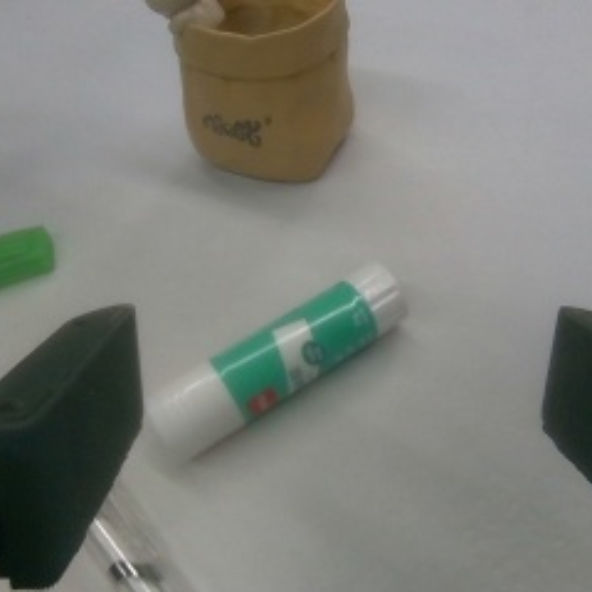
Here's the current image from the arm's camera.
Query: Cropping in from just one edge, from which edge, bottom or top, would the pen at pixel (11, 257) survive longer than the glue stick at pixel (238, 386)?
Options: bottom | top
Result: bottom
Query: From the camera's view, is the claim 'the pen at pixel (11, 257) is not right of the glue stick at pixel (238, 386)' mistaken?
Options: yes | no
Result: no
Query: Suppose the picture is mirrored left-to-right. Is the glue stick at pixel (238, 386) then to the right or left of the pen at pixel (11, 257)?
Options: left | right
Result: left
